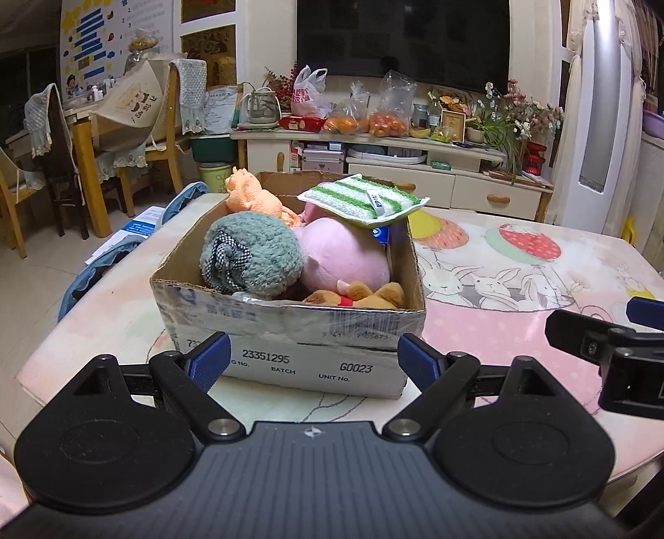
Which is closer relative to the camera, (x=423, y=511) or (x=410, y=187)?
(x=423, y=511)

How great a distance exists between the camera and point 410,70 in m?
1.132

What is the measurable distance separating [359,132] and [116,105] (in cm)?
102.7

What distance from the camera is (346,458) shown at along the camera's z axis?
0.053 meters

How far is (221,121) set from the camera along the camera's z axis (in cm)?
134.6

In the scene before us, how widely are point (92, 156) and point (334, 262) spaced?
1.388 meters

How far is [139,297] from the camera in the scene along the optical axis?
29.5 centimetres

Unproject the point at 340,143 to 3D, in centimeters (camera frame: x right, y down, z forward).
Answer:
(7.8, -55.5, 119.7)

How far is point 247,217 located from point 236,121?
1408mm

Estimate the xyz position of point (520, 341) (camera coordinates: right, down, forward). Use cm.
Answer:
(19.0, 6.0, 24.7)

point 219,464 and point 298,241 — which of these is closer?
point 219,464

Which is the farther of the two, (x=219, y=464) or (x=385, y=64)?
(x=385, y=64)

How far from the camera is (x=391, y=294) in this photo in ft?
0.692

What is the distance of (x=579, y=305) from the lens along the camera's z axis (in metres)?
0.289

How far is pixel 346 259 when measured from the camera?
22.3 centimetres

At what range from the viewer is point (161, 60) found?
2.967 feet

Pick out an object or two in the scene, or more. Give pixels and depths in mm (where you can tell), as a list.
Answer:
- pink plush (345,257): 223 mm
- green-and-white striped cloth (361,199)
- grey-green woolly ball (253,257): 202 mm
- blue garment (96,270): 326 mm
- cardboard box (291,357): 180 mm
- orange plush (253,199): 277 mm

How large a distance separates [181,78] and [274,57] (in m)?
0.468
